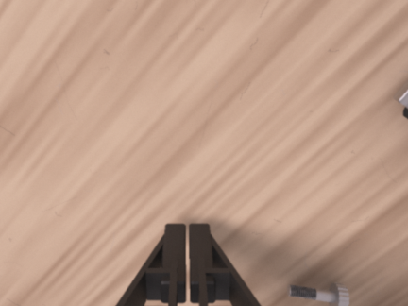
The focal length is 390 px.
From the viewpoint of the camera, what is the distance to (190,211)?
0.445 feet

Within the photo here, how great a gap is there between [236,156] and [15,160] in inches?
2.88

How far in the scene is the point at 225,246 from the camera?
142mm

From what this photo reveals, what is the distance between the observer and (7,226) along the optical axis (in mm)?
138

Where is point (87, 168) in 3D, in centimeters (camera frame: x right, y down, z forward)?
(-3.9, 0.5, 12.8)

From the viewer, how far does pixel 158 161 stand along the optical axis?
12.7 centimetres

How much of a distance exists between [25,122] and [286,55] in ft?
0.273

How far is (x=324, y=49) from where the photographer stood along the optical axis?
11.3cm

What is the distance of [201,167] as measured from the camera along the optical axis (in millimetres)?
129

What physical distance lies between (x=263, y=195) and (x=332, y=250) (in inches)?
1.31

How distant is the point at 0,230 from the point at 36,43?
7.1 cm

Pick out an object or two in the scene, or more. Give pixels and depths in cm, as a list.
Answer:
- bolt (330, 294): 14.4 cm

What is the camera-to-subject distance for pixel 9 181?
130 millimetres

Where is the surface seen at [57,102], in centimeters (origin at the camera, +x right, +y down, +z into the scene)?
(-4.6, -1.6, 11.8)

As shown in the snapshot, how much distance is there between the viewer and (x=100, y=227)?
0.454 feet
